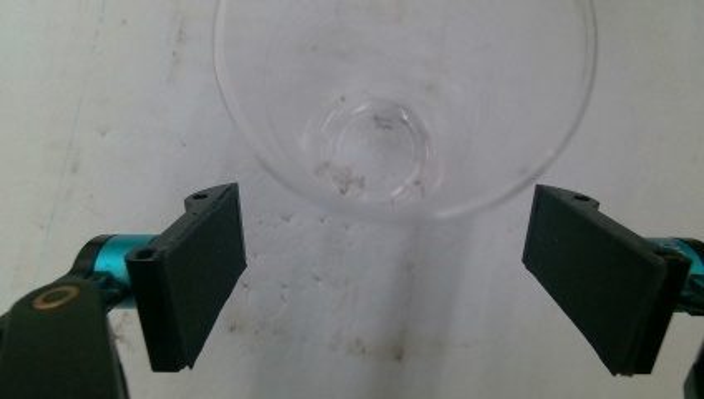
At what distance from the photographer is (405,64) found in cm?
16.4

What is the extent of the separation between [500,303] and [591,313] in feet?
0.24

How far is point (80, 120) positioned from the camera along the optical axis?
16.1cm

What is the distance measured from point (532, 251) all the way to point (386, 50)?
10.8 cm

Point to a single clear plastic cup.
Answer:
[407, 100]

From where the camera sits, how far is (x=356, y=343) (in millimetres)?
150

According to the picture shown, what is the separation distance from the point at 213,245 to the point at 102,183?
105 mm

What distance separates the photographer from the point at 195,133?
0.16 m

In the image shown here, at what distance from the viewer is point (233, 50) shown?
16.5 centimetres

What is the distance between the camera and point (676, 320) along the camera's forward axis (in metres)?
0.15

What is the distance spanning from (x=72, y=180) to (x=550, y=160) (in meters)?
0.21

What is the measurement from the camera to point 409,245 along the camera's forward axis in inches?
6.08

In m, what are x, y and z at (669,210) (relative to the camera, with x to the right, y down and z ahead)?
(0.138, 0.005, 0.156)

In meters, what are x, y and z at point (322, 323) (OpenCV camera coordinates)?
(-0.012, 0.052, 0.151)

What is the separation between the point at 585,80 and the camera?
0.16 metres
